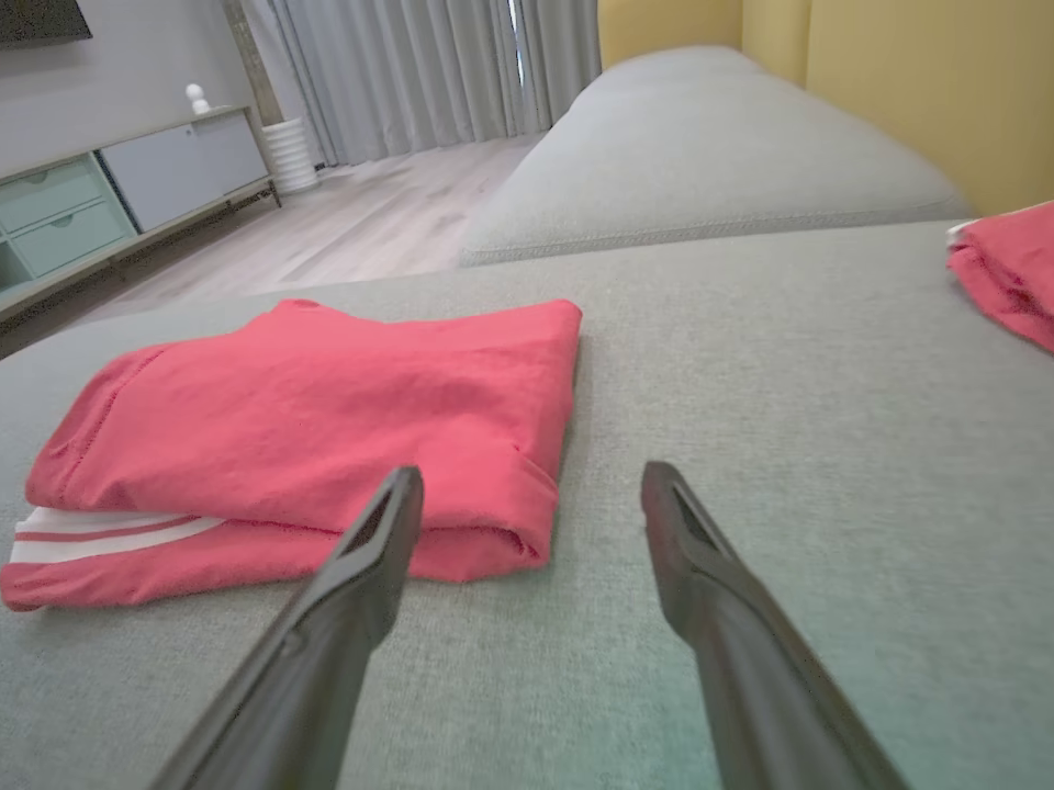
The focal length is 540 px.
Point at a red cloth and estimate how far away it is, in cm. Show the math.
Position in the image: (247, 426)
Edges: (34, 464), (564, 428)
Size in the image = sqrt((564 - 34)^2 + (464 - 428)^2) = 531 px
Actual size: about 21.0 cm
Distance from the camera = focal length * actual size / size in the image = 540 * 21.0 / 531 = 21.4 cm
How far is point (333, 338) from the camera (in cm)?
23.5
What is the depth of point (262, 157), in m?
2.738
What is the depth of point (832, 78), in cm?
103.5
